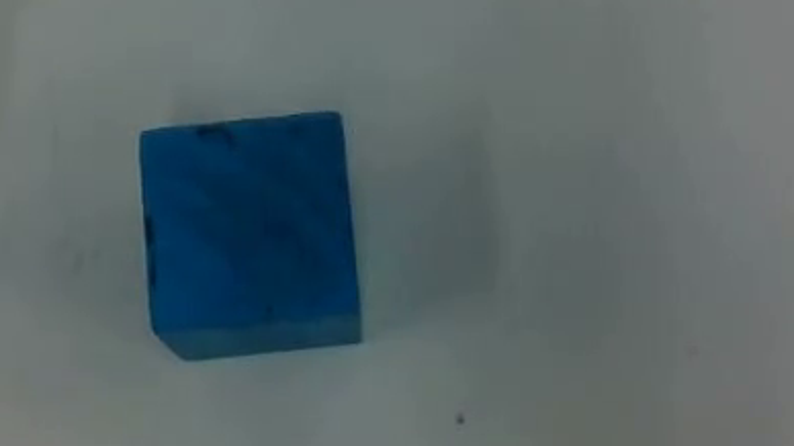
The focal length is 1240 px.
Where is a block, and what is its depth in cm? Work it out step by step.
Position in the image: (244, 199)
Endpoints: (145, 246), (351, 227)
Apparent size = √((351 − 145)² + (246 − 227)²) = 207 px
Actual size ≈ 4.9 cm
Depth = focal length × actual size / apparent size = 1240 × 4.9 / 207 = 29.4 cm
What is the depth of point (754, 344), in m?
0.335
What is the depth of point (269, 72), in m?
0.355
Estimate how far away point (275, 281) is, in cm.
29.5
